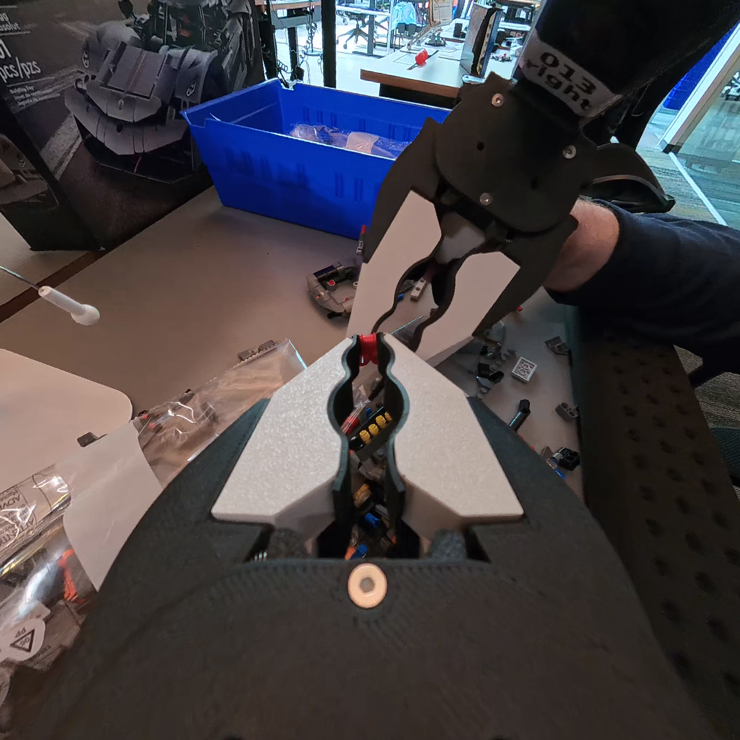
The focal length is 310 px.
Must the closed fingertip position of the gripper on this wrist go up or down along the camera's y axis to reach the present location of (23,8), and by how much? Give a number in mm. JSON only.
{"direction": "up", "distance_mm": 264}

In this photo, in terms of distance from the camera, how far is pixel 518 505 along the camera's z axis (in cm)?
6.5

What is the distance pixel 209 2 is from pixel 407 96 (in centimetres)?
128.5

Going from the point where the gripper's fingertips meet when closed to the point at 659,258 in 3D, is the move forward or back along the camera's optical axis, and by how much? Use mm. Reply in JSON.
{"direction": "forward", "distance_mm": 114}

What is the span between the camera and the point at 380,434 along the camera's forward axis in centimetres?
20.9

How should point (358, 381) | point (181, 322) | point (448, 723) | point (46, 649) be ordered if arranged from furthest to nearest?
point (181, 322), point (358, 381), point (46, 649), point (448, 723)

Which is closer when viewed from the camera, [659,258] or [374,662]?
[374,662]

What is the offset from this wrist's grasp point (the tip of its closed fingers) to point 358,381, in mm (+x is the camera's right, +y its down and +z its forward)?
(-10, 25, 109)

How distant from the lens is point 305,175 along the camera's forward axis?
353mm

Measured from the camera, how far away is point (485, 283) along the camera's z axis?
154mm

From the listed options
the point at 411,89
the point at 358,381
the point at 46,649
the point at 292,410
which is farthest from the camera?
the point at 411,89

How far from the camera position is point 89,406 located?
0.761ft

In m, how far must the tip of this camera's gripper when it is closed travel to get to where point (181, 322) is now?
0.231

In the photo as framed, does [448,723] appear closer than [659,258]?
Yes

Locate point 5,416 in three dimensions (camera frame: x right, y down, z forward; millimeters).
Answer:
(-260, 33, 222)

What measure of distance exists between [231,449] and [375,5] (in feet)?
21.806

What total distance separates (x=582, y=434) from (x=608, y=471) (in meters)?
0.034

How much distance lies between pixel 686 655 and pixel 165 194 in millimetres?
609

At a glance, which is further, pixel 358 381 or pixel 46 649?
pixel 358 381

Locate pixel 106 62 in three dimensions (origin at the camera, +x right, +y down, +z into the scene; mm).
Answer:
(-254, -295, 298)

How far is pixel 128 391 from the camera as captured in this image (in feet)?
0.804

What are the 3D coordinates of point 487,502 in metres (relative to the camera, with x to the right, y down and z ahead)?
(0.025, 0.028, 0.066)

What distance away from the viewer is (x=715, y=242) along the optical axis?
265mm

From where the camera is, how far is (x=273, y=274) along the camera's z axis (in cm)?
34.8

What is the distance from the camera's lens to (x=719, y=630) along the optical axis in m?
0.162

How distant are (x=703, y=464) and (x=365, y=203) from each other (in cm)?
37.9

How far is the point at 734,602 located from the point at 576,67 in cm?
27.3
